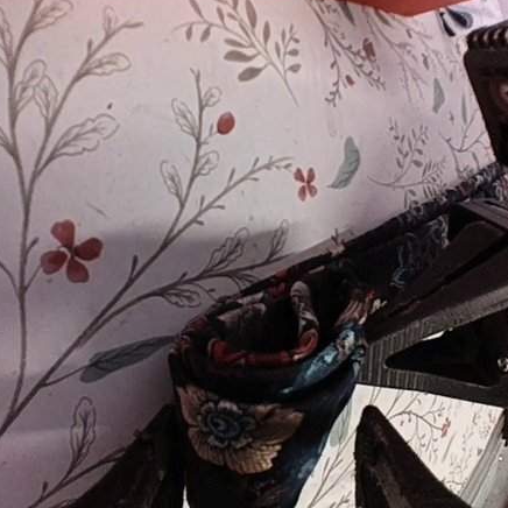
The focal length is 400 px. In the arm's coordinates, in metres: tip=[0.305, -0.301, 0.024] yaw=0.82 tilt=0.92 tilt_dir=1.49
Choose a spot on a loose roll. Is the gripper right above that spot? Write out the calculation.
Loose roll: at (261, 374)
Where the gripper would land: (220, 403)
Error right in the picture: about -0.023 m, ignoring height (the point only appears right of the landing spot because of the viewpoint)
Error up in the picture: about 0.023 m
Picture right, in the arm's axes = (cos(yaw), sin(yaw)) = (cos(0.82), sin(0.82)) = (0.682, 0.731)
Picture up, in the arm's axes = (-sin(yaw), cos(yaw)) = (-0.731, 0.682)
Move = error right * picture right + error up * picture up = -0.023 * (0.682, 0.731) + 0.023 * (-0.731, 0.682) = (-0.032, -0.001) m
Target = tip + move = (0.305, -0.301) + (-0.032, -0.001) = (0.273, -0.302) m
Distance to move = sqrt((-0.032)^2 + (-0.001)^2) = 0.032 m
Lined up (within 0.02 m)? 0.032 >= 0.02, so no
